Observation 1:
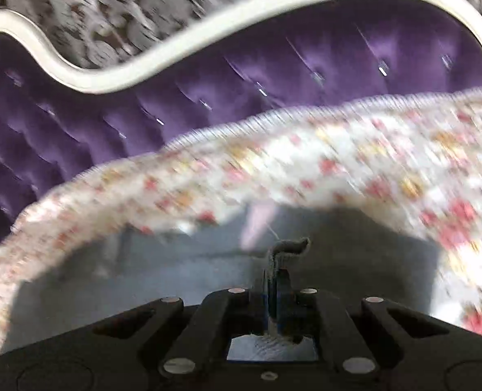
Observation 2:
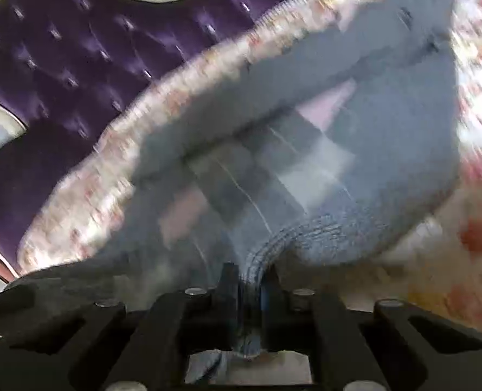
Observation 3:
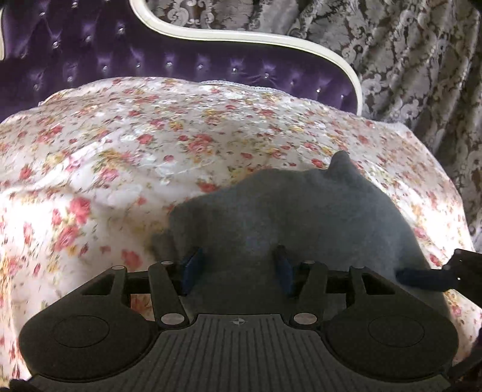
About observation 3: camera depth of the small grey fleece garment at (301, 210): 17.0 cm.
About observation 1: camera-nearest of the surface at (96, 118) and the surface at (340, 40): The surface at (340, 40).
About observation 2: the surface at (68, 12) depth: 78.4 cm.
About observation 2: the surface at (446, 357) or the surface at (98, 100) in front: The surface at (446, 357).
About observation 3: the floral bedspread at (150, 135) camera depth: 29.7 cm.
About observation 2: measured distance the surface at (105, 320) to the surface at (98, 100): 88.4 cm.
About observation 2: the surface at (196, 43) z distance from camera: 79.1 cm.
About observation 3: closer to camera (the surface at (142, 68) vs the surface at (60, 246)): The surface at (60, 246).
